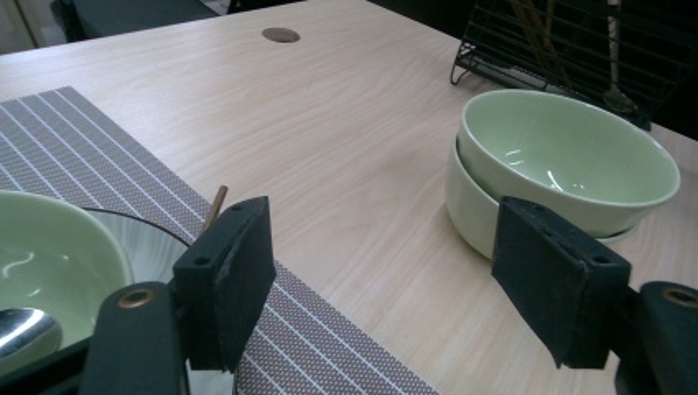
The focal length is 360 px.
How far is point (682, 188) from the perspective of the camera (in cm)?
37.1

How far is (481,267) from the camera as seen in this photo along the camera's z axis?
0.809 ft

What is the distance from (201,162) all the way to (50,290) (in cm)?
13.6

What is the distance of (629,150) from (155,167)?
1.073ft

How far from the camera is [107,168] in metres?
0.251

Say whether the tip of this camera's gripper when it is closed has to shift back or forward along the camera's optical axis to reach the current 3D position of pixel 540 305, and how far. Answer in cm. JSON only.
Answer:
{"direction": "back", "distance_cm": 3.4}

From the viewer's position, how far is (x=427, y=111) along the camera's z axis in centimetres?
38.8

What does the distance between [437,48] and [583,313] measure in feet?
1.733

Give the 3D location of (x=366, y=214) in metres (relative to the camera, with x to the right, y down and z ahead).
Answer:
(0.012, 0.013, 0.263)

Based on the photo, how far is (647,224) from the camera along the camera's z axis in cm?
31.5

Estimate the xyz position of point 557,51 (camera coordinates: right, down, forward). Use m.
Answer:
(0.239, -0.168, 0.408)

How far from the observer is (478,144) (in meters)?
0.199

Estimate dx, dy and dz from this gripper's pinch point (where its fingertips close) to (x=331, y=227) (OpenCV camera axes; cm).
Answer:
(-2.2, 1.4, 13.5)

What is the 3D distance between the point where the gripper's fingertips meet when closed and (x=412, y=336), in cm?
11.7

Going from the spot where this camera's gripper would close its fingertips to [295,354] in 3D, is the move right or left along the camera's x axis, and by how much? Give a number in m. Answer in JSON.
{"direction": "left", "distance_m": 0.038}

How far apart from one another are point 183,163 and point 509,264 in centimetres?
24.6

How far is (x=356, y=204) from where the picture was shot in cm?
26.9

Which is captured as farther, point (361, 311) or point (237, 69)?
point (237, 69)

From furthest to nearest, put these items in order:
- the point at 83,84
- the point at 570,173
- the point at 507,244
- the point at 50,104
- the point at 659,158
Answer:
the point at 83,84, the point at 50,104, the point at 570,173, the point at 659,158, the point at 507,244

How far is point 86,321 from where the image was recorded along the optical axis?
15.8cm

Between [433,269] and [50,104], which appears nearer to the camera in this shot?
[433,269]

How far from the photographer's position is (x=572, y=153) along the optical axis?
260 mm

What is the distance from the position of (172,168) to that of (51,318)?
13.0cm

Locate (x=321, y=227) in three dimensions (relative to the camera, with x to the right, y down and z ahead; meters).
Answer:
(-0.019, 0.021, 0.247)

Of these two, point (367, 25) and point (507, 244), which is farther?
point (367, 25)

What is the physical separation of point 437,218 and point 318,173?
0.099m

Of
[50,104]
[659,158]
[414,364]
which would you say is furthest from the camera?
[50,104]
